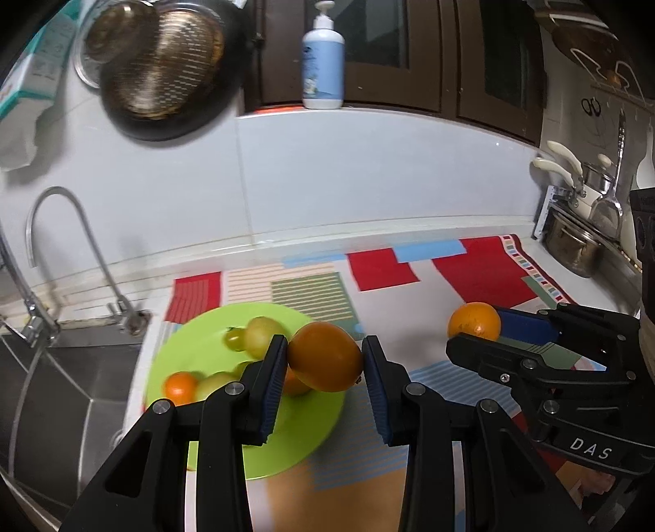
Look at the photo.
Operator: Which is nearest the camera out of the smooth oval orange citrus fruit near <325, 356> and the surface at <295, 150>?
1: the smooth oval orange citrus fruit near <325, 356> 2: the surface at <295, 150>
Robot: 1
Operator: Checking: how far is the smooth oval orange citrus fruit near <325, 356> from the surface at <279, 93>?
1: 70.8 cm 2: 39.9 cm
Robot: 2
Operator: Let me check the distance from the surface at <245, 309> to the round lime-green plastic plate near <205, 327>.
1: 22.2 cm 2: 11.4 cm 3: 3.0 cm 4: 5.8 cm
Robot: 4
